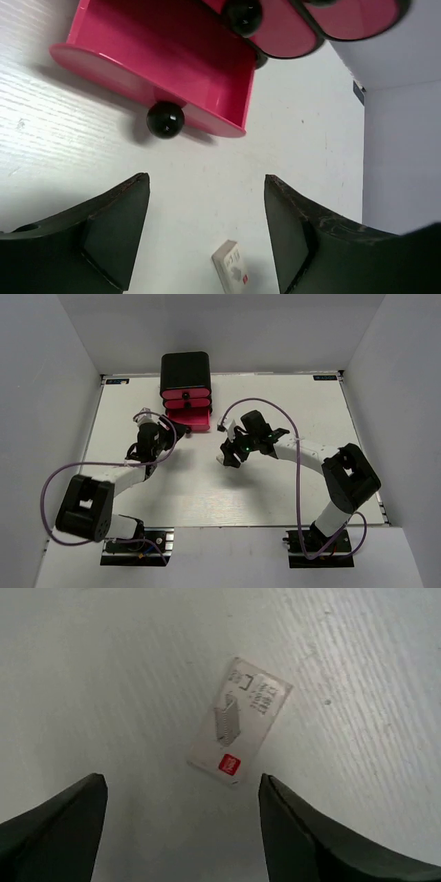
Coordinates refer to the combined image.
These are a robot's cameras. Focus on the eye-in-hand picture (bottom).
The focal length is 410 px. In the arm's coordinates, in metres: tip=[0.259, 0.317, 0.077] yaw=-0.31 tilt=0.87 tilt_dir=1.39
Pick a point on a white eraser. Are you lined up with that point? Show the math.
White eraser: at (239, 728)
Where the gripper would land, going straight down: (202, 771)
Gap right in the picture: about 0.018 m
Gap up in the picture: about 0.020 m
Picture right, in the arm's axes = (cos(yaw), sin(yaw)) = (cos(-0.31), sin(-0.31)) = (0.952, -0.305)
Picture up, in the arm's axes = (-sin(yaw), cos(yaw)) = (0.305, 0.952)
Move = gap right * picture right + gap up * picture up = 0.018 * (0.952, -0.305) + 0.020 * (0.305, 0.952) = (0.023, 0.014) m
New position = tip + move = (0.259, 0.317) + (0.023, 0.014) = (0.282, 0.331) m
Length of the move = sqrt(0.023^2 + 0.014^2) = 0.027 m
Lined up (within 0.02 m)? 0.027 >= 0.02, so no
